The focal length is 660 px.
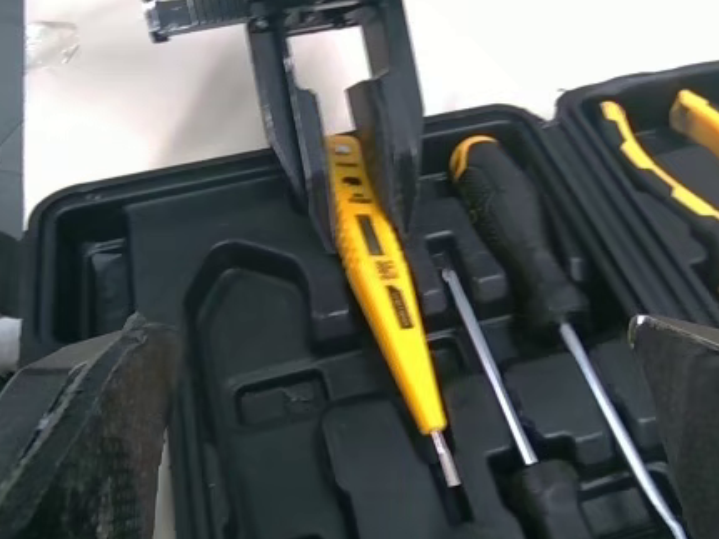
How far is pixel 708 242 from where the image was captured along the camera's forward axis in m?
0.21

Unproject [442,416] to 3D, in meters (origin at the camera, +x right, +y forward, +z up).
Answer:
(0.023, 0.183, -0.041)

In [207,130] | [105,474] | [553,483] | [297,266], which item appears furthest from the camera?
[207,130]

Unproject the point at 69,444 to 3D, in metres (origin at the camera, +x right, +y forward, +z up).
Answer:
(-0.028, 0.061, -0.017)

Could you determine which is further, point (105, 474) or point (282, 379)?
point (282, 379)

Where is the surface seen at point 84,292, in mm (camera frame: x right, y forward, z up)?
(-93, 221, -8)

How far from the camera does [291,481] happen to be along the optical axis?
183 millimetres

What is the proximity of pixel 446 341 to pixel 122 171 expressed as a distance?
0.16 meters

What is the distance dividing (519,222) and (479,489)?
91 mm

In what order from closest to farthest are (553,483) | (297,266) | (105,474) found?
(105,474) < (553,483) < (297,266)

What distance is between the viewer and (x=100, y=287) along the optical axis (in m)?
0.23

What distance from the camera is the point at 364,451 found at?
182 mm

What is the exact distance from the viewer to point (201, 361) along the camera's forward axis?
20.4 centimetres

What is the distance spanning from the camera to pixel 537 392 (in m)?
0.19

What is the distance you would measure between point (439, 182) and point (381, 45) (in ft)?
0.21

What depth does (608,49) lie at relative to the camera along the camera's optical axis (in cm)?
33.0

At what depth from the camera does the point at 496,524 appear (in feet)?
0.56

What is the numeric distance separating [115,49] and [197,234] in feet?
0.55

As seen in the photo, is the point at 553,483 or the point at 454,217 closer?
the point at 553,483

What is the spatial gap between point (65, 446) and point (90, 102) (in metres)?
0.29

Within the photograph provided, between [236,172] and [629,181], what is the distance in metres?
0.14

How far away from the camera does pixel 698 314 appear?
195 mm
